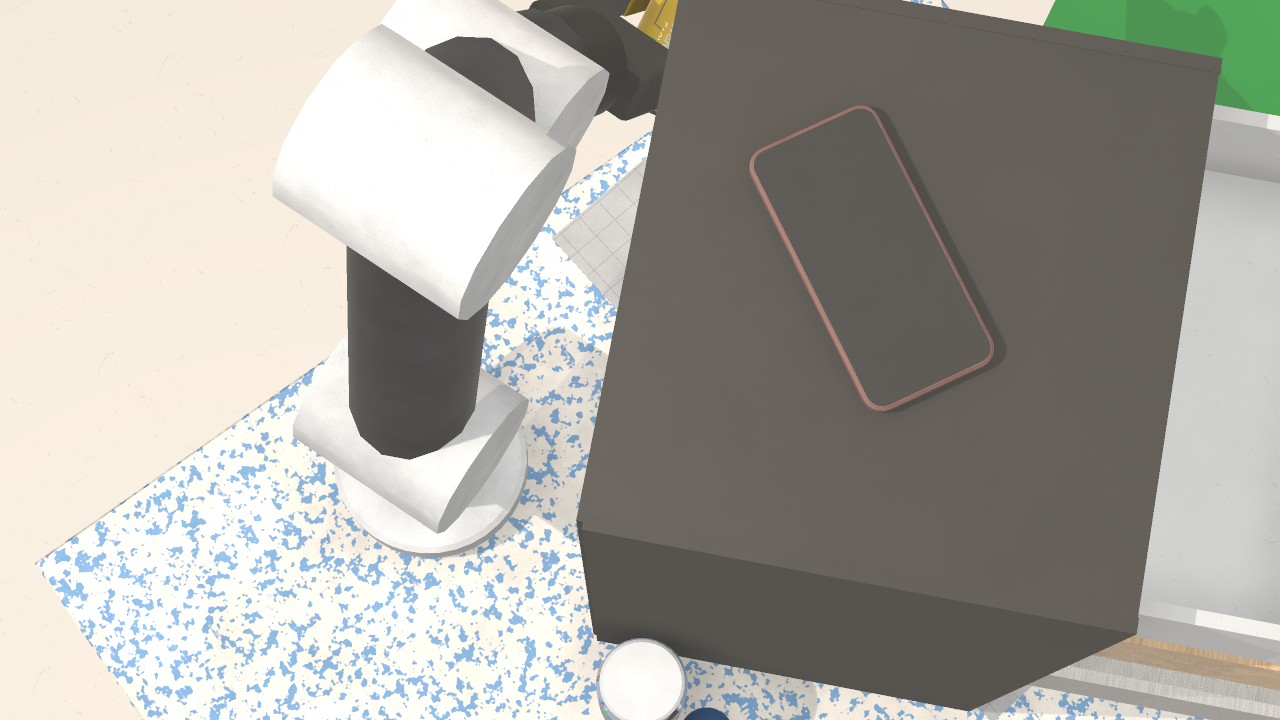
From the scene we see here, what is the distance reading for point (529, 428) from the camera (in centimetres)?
187.6

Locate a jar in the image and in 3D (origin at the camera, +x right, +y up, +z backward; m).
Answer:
(641, 682), at (0.001, -0.218, -1.686)

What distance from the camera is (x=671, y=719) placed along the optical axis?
1.701m

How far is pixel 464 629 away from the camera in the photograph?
1.845 m

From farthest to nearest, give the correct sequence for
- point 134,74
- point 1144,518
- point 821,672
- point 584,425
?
point 134,74 > point 584,425 > point 821,672 > point 1144,518

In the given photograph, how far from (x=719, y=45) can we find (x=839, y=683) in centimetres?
66.3

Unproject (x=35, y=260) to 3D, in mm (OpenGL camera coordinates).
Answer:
(-676, 111, -2786)

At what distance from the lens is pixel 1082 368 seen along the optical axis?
1.255 meters

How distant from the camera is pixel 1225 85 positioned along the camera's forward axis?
2339 mm

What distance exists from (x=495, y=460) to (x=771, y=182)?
1.640ft

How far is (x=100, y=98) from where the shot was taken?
2.824 m

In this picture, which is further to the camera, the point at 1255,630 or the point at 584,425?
the point at 584,425

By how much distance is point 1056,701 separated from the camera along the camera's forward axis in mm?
1836

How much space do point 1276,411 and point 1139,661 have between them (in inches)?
7.09

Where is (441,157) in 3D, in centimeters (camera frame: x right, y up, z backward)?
(-10.0, 10.2, -125.2)

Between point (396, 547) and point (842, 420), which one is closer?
point (842, 420)

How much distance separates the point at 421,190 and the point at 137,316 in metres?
1.587

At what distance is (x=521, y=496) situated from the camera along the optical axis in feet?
6.102
